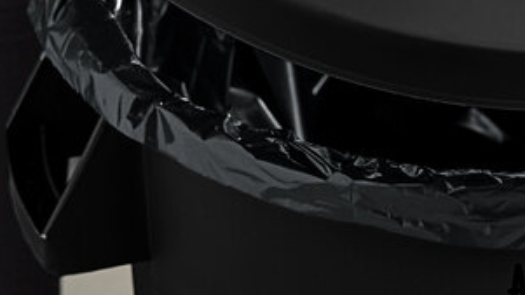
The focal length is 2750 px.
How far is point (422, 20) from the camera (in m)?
1.45
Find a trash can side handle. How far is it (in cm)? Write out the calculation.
Position in the image: (74, 180)
Edge pixels: (35, 68), (105, 267)
Size in pixels = sqrt((105 - 35)^2 + (267 - 68)^2) = 211 px
Physical size ≈ 12.6 cm
Depth = focal length * physical size / size in pixels = 2750 * 12.6 / 211 = 164.2 cm
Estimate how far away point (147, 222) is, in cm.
164.1
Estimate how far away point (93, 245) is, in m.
1.64
